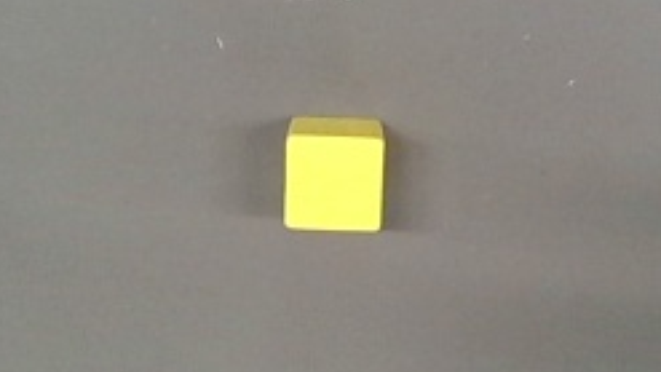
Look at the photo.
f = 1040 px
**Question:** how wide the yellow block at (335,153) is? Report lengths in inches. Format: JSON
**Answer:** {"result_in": 1.9}

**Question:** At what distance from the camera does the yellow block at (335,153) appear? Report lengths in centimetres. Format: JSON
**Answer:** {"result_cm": 52.6}

